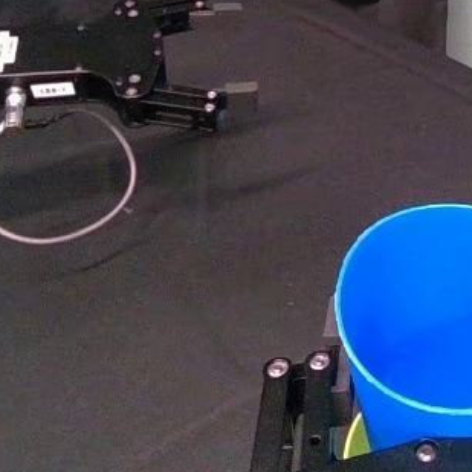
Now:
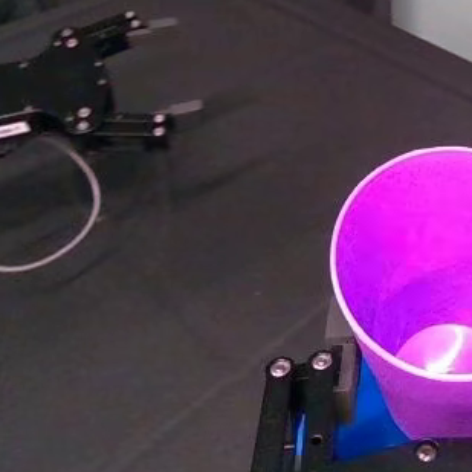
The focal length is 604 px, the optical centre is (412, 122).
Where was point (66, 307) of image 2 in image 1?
[81, 294]
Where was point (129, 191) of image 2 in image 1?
[165, 187]
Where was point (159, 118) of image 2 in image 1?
[212, 94]
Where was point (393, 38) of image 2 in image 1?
[453, 70]
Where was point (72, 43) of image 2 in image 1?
[133, 13]
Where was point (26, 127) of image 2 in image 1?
[72, 90]
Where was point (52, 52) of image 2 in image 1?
[112, 19]
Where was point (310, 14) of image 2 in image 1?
[369, 42]
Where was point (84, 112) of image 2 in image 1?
[135, 78]
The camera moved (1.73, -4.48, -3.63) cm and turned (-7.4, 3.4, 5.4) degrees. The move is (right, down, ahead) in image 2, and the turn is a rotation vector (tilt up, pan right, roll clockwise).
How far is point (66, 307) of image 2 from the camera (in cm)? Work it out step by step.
In image 1: (81, 294)
Lens distortion: too large to triangulate
Depth ≈ 38.5 cm
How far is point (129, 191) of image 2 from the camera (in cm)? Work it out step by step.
In image 1: (165, 187)
Lens distortion: small
Corrected for the turn = (165, 187) rotated by (7.4, -3.4, -5.4) degrees = (128, 135)
Parallax in y = 135 − 191 = -56 px
Pixels from centre = 135 − 122 = 13 px
Depth = (focal length × move down − pixels from centre × move ahead) / parallax = (604 × (-4.48) − 13 × (-3.63)) / (-56) = (-2705.92 − (-47.19)) / (-56) = -2658.73 / (-56) = 47.5 cm
